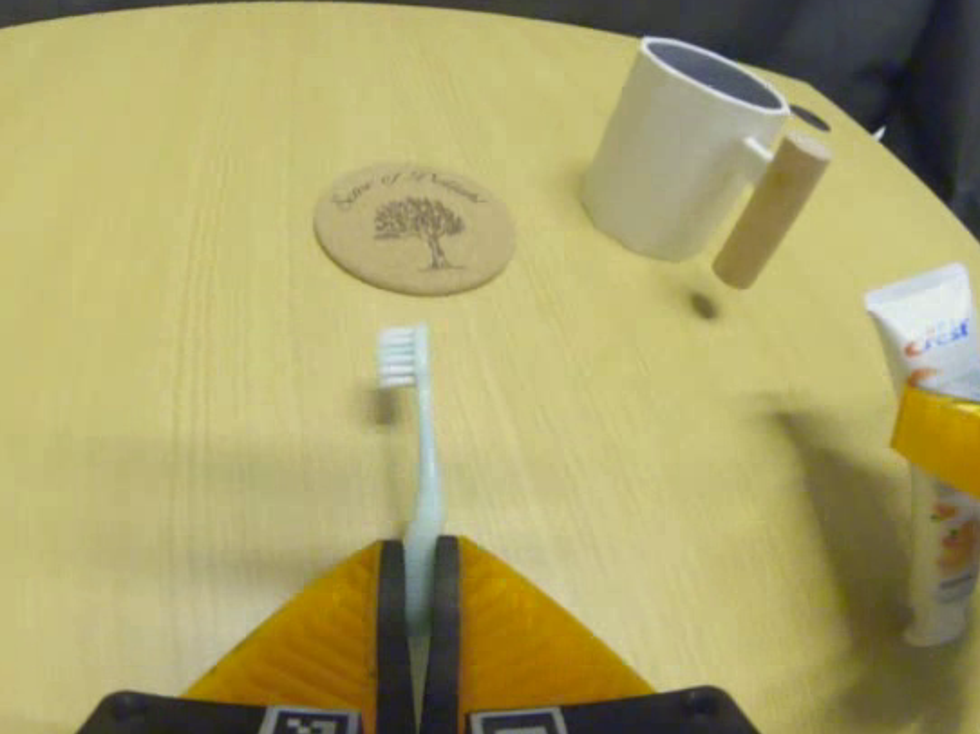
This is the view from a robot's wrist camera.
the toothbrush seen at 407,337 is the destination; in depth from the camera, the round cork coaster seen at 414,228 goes closer
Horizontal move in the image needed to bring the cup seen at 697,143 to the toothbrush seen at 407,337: left.
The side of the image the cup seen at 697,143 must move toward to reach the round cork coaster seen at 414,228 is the left.
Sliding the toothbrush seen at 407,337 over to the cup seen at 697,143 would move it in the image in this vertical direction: up.
